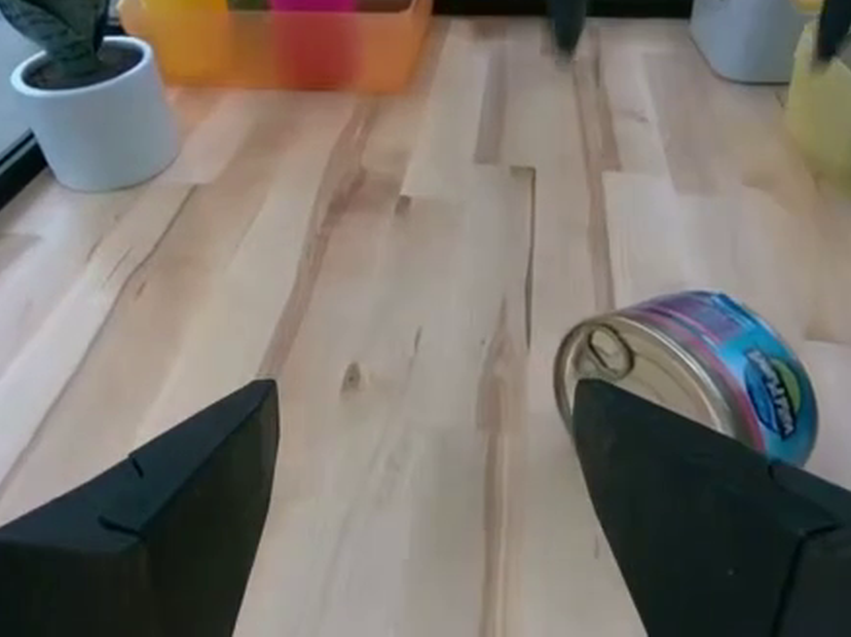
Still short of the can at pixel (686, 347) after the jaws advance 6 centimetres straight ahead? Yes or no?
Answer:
Yes.
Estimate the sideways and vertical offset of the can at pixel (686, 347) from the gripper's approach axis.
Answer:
90 millimetres right; 30 millimetres down.
